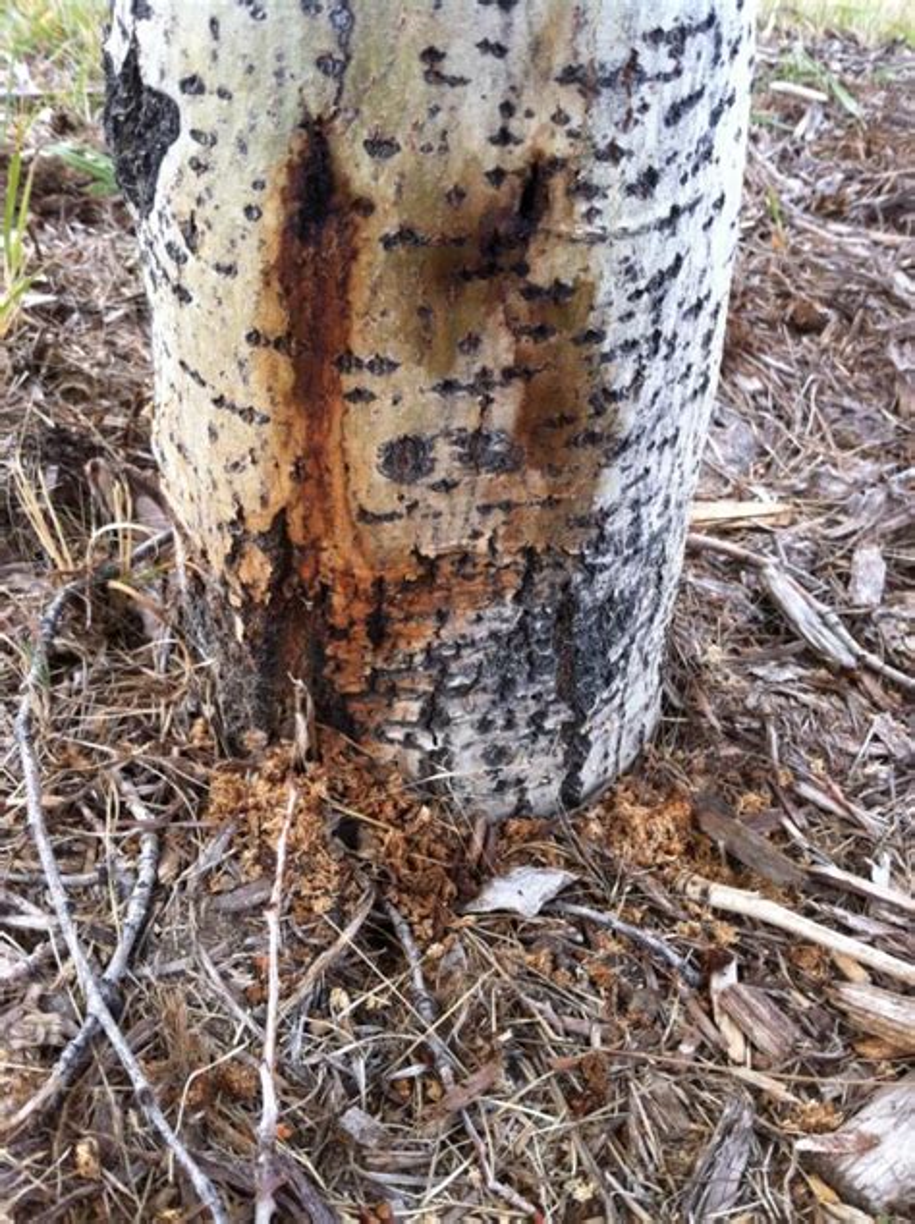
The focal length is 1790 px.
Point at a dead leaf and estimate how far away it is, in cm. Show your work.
Pixel: (522, 890)
Opposite edges: (464, 908), (576, 877)
Apparent size = sqrt((576 - 464)^2 + (908 - 877)^2) = 116 px
Physical size ≈ 4.5 cm
Distance = focal length * physical size / apparent size = 1790 * 4.5 / 116 = 69.4 cm
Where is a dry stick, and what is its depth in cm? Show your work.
Pixel: (443, 1053)
Opposite edges: (385, 902), (524, 1211)
Apparent size = sqrt((524 - 385)^2 + (1211 - 902)^2) = 339 px
Physical size ≈ 12.3 cm
Distance = focal length * physical size / apparent size = 1790 * 12.3 / 339 = 64.9 cm
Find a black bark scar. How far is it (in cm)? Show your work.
Pixel: (138, 130)
Opposite edges: (134, 37), (147, 215)
Apparent size = sqrt((147 - 134)^2 + (215 - 37)^2) = 178 px
Physical size ≈ 5.9 cm
Distance = focal length * physical size / apparent size = 1790 * 5.9 / 178 = 59.3 cm
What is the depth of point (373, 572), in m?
0.633
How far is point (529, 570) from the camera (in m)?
0.642
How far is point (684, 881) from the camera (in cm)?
70.5
